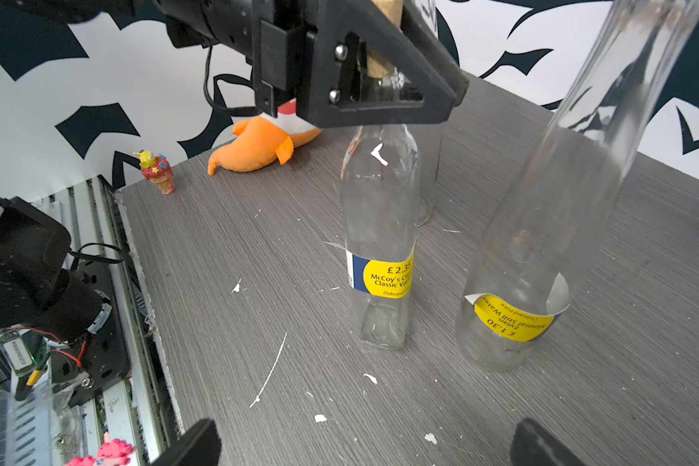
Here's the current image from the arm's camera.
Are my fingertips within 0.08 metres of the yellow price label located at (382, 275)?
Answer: No.
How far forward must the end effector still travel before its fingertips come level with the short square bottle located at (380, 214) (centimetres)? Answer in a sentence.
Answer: Moving straight along its axis, the tool tip reaches the level of the short square bottle located at (380, 214) after 12.6 centimetres.
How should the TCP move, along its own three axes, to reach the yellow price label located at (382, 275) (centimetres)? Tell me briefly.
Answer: Move 0.7 centimetres right, 3.0 centimetres down and 14.2 centimetres forward.
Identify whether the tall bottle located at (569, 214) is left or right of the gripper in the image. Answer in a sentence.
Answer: From the hand's current position, the tall bottle located at (569, 214) is to the right.
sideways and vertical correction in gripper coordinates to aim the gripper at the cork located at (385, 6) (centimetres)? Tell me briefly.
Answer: You'd move 0.6 centimetres right and 11.9 centimetres up.
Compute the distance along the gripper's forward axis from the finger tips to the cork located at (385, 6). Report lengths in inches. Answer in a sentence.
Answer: Projected onto the approach axis, the distance from the fingertips to the cork located at (385, 6) comes to 4.6 inches.
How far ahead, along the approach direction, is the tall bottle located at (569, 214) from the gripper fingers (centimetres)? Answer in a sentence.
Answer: The approach-axis offset between the TCP and the tall bottle located at (569, 214) is 9.2 centimetres.
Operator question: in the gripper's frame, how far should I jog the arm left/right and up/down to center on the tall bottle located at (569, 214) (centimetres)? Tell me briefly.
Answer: It's 10.2 centimetres right and 3.3 centimetres up.
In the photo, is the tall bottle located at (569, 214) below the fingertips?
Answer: No.
